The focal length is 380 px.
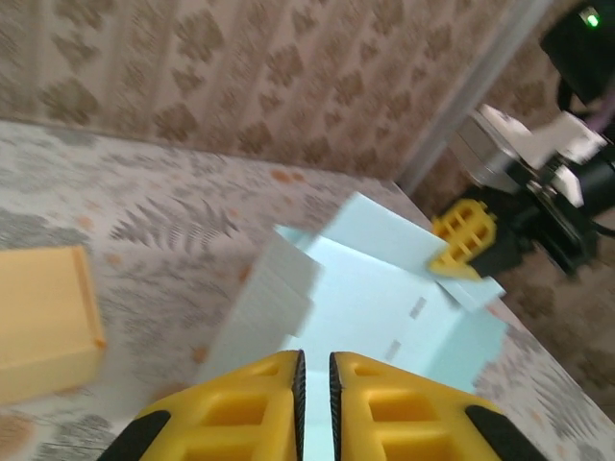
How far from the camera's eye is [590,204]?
0.794 ft

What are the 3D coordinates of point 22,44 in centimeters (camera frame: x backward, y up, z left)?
(-43.7, 22.0, 34.0)

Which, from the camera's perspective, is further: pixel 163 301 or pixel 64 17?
pixel 64 17

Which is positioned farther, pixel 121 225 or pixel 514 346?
pixel 514 346

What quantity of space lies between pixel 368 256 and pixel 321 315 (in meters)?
0.053

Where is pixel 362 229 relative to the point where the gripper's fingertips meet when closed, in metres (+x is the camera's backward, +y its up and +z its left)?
(-0.142, 0.036, -0.031)

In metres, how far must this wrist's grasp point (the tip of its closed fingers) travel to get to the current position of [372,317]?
0.210

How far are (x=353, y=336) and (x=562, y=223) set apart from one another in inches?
6.44

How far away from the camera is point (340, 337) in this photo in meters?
0.287

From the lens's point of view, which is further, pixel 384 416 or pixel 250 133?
pixel 250 133

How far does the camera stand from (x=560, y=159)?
202 mm

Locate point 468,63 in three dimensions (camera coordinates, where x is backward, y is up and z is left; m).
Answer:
(-0.771, 0.348, -0.328)

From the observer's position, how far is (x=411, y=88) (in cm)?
75.4

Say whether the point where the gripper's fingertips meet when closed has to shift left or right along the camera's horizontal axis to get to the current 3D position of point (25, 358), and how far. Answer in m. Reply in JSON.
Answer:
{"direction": "left", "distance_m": 0.183}

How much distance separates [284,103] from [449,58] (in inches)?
13.96

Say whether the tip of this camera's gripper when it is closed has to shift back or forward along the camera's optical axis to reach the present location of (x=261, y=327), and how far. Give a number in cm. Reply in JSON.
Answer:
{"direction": "forward", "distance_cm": 9.2}

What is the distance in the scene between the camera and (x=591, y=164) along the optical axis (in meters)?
0.235

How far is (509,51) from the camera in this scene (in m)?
0.739

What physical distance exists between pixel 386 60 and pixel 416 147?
0.262 meters

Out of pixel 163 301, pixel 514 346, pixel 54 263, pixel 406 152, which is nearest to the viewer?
pixel 54 263

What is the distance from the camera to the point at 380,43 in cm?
64.7

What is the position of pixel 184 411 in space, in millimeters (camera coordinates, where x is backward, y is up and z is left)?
(-63, -31, 21)

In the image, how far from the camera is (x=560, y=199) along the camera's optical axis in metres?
0.229

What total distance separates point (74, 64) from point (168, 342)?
15.08 inches

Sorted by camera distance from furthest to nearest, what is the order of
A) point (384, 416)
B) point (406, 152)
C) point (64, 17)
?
point (406, 152) → point (64, 17) → point (384, 416)

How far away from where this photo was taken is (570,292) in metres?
0.653

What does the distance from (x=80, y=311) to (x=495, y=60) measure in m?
0.831
